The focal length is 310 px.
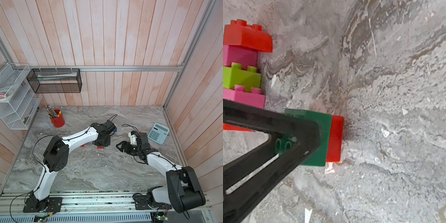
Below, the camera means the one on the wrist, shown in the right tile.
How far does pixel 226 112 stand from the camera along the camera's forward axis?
0.150 metres

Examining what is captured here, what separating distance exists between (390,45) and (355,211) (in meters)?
0.108

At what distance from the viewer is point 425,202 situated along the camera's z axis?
16.9cm

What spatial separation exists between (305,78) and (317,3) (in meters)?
0.061

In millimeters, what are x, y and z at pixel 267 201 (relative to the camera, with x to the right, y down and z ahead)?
(-63, 83, 315)

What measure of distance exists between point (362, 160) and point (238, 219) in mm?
93

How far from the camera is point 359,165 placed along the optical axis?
0.216 m

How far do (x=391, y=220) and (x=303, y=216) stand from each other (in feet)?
0.323

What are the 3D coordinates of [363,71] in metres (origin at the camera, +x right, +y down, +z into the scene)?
(0.022, -0.026, 0.222)

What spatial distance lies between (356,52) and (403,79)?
5.1 cm

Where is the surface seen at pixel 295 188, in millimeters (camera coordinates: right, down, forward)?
(-33, 64, 279)

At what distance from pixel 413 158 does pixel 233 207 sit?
99 millimetres

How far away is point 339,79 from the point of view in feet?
0.796

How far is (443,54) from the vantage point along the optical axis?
0.556 ft

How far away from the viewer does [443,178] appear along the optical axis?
0.530 ft

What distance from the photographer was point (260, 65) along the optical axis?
1.155ft

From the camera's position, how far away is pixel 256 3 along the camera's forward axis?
1.235 feet

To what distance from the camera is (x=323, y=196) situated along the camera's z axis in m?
0.246
